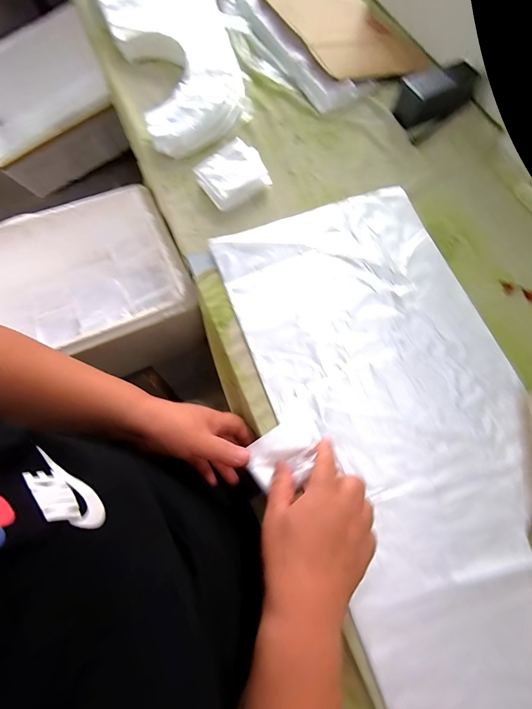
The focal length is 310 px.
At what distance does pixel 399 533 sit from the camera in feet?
1.085

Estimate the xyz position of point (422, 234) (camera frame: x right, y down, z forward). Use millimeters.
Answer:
(233, -178, 454)

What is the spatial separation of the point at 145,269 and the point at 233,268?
23.8 cm

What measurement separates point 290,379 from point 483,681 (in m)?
0.346

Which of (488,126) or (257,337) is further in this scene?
(488,126)

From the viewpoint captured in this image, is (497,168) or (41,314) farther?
(41,314)

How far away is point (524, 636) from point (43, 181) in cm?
170.5

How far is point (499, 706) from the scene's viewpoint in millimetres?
287

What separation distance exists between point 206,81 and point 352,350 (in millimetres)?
492

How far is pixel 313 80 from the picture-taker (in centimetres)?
52.7

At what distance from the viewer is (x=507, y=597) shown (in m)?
0.311

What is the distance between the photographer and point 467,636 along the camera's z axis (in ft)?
0.996

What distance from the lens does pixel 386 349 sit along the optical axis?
39.4cm

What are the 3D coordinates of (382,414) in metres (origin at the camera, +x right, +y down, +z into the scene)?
(0.141, 0.073, 0.370)

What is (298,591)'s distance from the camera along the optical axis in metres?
0.238

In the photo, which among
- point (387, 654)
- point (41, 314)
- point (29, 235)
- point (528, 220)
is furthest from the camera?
point (41, 314)

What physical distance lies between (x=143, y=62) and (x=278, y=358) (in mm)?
609

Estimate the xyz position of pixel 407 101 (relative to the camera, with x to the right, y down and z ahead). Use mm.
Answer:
(234, -418, 503)

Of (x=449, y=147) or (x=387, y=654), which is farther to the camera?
(x=449, y=147)

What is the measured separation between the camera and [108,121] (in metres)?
1.107

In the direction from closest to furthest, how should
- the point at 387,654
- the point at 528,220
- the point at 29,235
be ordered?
the point at 387,654
the point at 528,220
the point at 29,235

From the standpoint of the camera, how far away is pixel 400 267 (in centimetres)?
43.3

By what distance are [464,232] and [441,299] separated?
0.124 meters
